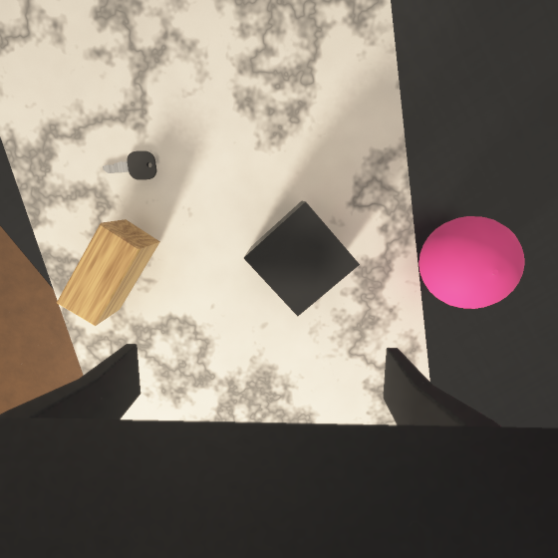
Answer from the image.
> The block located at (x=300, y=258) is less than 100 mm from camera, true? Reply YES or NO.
NO.
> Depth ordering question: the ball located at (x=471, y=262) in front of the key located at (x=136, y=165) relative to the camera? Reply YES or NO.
YES.
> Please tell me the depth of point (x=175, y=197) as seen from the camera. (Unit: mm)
279 mm from the camera.
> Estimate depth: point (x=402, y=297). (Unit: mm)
Maybe 295 mm.
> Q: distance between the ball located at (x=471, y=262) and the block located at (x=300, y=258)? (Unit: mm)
That's roughly 110 mm.
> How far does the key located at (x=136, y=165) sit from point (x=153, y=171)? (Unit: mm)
About 14 mm.
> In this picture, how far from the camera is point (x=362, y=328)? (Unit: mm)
That's 302 mm.
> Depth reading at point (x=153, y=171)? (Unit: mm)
The depth is 272 mm.
